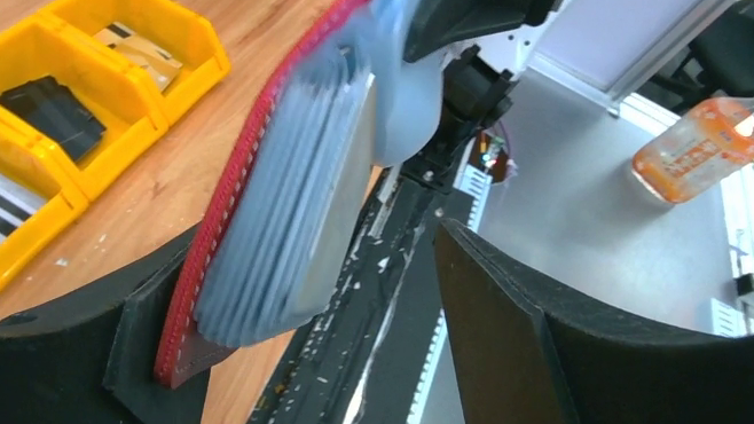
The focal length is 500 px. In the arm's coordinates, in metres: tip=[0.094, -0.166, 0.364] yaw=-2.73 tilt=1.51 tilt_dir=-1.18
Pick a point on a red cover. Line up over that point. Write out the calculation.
Red cover: pixel (187, 355)
Going straight down, the gripper lands at: (327, 221)
Gap right in the picture ≈ -0.033 m
Gap up in the picture ≈ -0.048 m
Picture right, in the arm's axes = (cos(yaw), sin(yaw)) = (cos(-2.73), sin(-2.73)) = (-0.916, -0.400)
Picture up, in the arm's axes = (-sin(yaw), cos(yaw)) = (0.400, -0.916)
Move = gap right * picture right + gap up * picture up = -0.033 * (-0.916, -0.400) + (-0.048) * (0.400, -0.916) = (0.011, 0.057) m
Target = tip + move = (0.094, -0.166) + (0.011, 0.057) = (0.105, -0.109) m
Distance to move = sqrt(0.011^2 + 0.057^2) = 0.058 m
Already lined up (within 0.02 m)? 0.058 >= 0.02, so no
